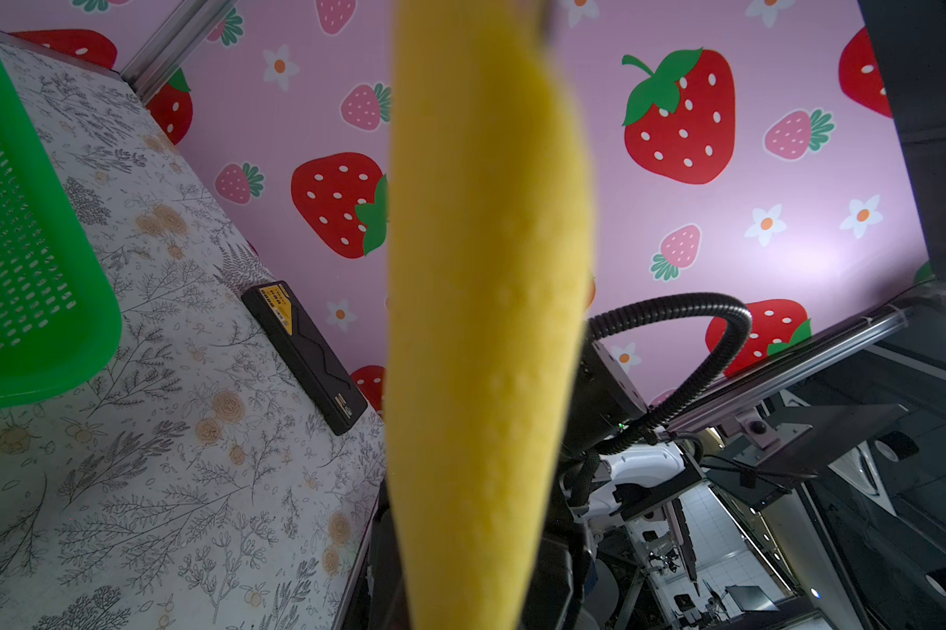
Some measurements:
Operator: If the photo were flipped horizontally, which side would the green basket seen at <30, 301> be on, right or left?
Robot: right
Operator: If the camera were level and pointing due south, would the green basket seen at <30, 301> be toward the east or west?
Robot: east
Operator: If I flick the black box seen at <270, 301> sideways toward whichever left-or-right border of the image is closest, does it go left or right?
Robot: left
